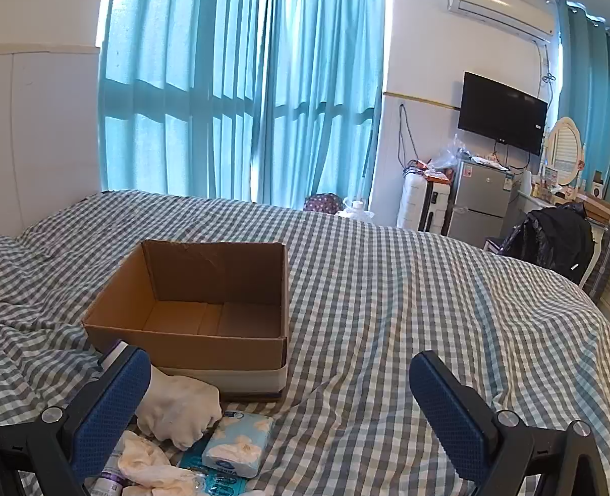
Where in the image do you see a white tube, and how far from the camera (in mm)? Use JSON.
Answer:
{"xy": [108, 482], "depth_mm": 173}

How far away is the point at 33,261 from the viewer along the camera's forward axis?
0.473m

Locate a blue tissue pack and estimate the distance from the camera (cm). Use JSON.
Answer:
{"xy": [239, 444], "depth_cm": 24.2}

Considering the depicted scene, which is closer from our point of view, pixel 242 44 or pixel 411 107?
pixel 242 44

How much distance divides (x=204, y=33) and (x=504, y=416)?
177.2 cm

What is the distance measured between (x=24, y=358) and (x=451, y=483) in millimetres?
533

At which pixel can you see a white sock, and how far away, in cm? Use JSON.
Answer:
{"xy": [181, 408], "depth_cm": 24.3}

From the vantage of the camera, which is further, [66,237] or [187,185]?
[187,185]

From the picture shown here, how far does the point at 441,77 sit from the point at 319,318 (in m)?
2.187

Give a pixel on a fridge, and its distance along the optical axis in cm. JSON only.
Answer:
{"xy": [481, 206], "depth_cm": 179.1}

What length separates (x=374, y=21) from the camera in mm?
1885

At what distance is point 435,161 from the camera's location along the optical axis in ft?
6.592

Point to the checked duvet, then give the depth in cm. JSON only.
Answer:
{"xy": [408, 335], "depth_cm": 42.6}

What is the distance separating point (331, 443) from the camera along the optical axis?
10.89 inches

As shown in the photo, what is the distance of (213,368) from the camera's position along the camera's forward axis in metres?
0.287

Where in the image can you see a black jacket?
[554, 239]

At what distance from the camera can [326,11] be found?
1.917 meters

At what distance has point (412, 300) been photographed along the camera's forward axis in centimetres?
49.6

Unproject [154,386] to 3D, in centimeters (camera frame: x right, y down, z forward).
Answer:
(-14.3, 13.3, 25.3)

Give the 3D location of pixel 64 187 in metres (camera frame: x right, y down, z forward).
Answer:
(-0.705, -0.190, 0.706)

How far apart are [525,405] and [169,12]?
5.489ft

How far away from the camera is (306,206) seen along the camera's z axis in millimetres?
2426

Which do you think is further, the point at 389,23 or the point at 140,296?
the point at 389,23
